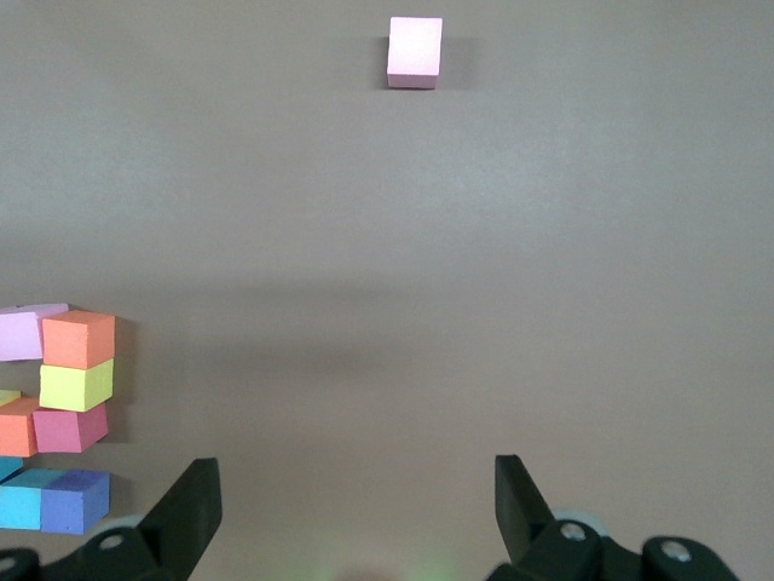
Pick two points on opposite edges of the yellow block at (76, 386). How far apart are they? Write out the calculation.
True size ≈ 5.6 cm
Edge pixels: (76, 369), (76, 410)
Size in the image = 410 − 369 = 41 px
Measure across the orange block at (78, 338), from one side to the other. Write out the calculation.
True size ≈ 7.7 cm
Edge pixels: (77, 368), (79, 311)
Size in the image = √((79 − 77)² + (368 − 311)²) = 57 px
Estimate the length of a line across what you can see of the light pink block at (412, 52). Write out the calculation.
True size ≈ 5.8 cm
Edge pixels: (388, 51), (439, 54)
Size in the image = √((439 − 388)² + (54 − 51)²) = 51 px
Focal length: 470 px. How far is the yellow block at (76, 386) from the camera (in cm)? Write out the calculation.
Distance from the camera = focal length × true size ÷ size in the image = 470 × 5.6 ÷ 41 = 64.2 cm
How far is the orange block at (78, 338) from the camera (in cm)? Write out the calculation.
Distance from the camera = focal length × true size ÷ size in the image = 470 × 7.7 ÷ 57 = 63.5 cm
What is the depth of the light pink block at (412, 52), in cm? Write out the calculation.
Distance from the camera = focal length × true size ÷ size in the image = 470 × 5.8 ÷ 51 = 53.5 cm
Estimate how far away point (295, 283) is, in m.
0.641
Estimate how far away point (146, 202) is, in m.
0.634
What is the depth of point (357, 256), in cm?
63.1
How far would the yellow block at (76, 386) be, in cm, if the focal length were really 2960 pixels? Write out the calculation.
Distance from the camera = focal length × true size ÷ size in the image = 2960 × 5.6 ÷ 41 = 404.3 cm
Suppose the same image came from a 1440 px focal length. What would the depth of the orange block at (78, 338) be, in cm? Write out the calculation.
Distance from the camera = focal length × true size ÷ size in the image = 1440 × 7.7 ÷ 57 = 194.5 cm
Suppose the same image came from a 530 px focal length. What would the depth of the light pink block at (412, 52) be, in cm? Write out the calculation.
Distance from the camera = focal length × true size ÷ size in the image = 530 × 5.8 ÷ 51 = 60.3 cm
